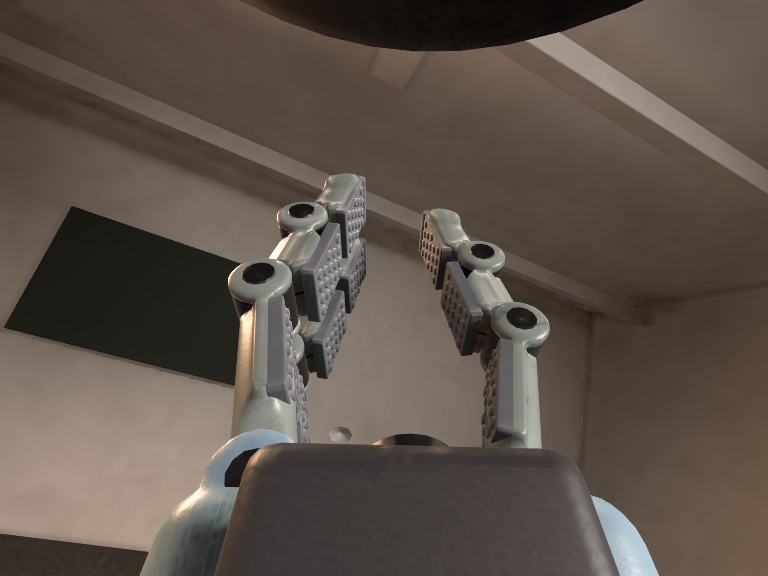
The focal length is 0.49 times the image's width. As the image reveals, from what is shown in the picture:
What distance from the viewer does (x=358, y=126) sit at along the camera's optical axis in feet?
9.833

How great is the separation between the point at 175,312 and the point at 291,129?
1.893 m

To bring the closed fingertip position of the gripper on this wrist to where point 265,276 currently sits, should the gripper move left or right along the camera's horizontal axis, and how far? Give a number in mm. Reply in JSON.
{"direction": "left", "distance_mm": 31}

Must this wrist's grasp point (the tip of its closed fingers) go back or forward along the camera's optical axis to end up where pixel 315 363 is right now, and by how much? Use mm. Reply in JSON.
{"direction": "back", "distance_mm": 26}

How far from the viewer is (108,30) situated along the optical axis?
2.696 meters

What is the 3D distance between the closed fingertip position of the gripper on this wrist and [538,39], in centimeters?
207.1

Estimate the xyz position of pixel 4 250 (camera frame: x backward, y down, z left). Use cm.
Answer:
(-319.7, -31.0, 314.0)

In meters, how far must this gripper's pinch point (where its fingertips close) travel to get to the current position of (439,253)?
0.024

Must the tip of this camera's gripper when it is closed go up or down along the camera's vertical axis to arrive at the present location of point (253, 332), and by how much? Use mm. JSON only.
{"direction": "down", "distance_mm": 27}

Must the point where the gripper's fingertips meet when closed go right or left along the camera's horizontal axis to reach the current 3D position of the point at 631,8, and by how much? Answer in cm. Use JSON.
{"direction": "right", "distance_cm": 114.5}

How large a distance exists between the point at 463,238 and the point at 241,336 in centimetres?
7.9

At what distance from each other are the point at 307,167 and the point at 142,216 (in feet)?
5.430

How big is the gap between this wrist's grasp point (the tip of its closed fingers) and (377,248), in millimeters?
4313

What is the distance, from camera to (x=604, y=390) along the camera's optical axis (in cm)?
485.1

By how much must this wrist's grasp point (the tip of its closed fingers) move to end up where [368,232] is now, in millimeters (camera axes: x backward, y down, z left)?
(-4290, -619, 181)

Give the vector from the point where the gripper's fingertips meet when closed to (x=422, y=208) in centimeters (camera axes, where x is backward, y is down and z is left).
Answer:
(-376.4, -78.6, -38.6)

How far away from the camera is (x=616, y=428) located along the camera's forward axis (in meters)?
4.542

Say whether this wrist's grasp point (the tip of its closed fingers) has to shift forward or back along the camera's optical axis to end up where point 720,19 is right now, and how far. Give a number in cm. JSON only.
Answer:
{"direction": "forward", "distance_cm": 160.3}

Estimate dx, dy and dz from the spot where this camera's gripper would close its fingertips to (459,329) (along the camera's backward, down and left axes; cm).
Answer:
(3.1, 3.0, -1.9)

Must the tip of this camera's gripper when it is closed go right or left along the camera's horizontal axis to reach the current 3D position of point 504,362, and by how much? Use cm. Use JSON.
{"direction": "right", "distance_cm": 2.5}
